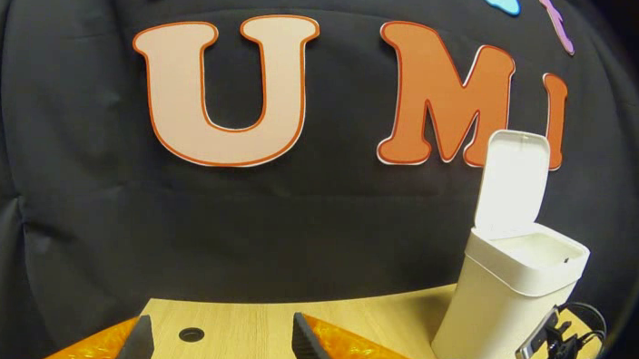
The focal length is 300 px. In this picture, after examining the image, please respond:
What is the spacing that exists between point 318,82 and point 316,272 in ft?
1.447

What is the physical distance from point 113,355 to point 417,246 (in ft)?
2.163

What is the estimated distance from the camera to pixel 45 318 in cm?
30.9

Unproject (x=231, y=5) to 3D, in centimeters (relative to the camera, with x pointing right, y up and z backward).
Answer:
(-12.4, 35.9, -42.2)

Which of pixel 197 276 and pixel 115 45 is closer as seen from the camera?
pixel 115 45

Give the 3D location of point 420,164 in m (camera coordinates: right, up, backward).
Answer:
(0.211, 0.035, -0.575)

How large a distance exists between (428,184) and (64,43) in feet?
2.627

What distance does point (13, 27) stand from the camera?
0.237 m

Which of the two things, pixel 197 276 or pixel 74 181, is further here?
pixel 197 276

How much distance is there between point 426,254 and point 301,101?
487 mm

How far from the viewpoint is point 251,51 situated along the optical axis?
45.3cm

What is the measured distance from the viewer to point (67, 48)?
1.123 feet

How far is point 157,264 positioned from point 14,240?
1.055 feet

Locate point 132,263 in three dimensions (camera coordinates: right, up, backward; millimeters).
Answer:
(-394, -211, -507)

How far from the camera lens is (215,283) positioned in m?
0.584

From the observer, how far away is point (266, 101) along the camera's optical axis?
481mm

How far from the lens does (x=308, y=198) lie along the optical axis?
55.5cm

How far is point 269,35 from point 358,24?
171 mm

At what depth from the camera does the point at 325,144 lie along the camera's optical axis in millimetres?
526

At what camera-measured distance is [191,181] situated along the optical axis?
50.3cm

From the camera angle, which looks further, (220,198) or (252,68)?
(220,198)
